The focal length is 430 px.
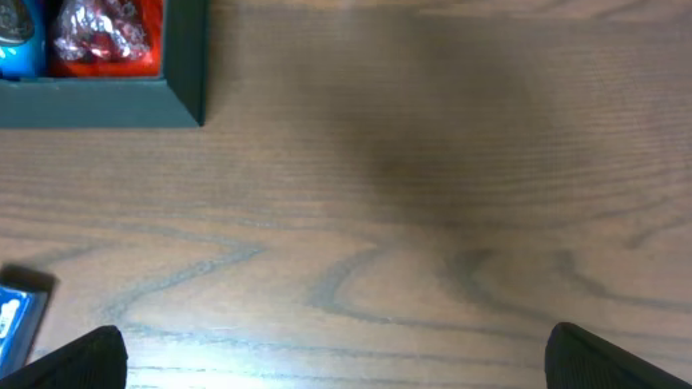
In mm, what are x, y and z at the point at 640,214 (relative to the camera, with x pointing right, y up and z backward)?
(214, -15, -320)

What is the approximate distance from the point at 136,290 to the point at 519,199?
0.894 ft

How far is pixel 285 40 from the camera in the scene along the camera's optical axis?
324 mm

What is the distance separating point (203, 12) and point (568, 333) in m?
0.314

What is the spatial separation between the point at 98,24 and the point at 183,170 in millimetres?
105

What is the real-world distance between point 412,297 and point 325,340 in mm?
65

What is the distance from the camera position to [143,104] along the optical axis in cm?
26.1

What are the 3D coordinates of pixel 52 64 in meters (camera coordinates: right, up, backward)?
(-0.190, 0.084, -0.272)

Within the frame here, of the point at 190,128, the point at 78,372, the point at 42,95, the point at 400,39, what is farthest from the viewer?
the point at 400,39

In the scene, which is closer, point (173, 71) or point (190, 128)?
point (173, 71)

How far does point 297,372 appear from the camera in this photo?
0.925 feet

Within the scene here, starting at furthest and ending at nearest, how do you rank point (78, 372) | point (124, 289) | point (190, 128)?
1. point (190, 128)
2. point (124, 289)
3. point (78, 372)

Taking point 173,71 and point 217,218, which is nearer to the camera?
point 173,71

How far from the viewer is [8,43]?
0.237 m

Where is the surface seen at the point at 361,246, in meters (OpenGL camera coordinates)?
(0.010, -0.036, -0.300)

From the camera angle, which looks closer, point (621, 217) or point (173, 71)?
point (173, 71)

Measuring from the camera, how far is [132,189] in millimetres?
295

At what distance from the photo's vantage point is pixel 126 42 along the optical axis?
10.82 inches

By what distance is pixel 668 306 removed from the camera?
309 mm

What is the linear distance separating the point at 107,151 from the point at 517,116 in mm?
298

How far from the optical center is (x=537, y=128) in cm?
32.6

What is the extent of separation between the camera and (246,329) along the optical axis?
284 millimetres

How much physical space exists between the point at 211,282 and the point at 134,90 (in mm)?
131
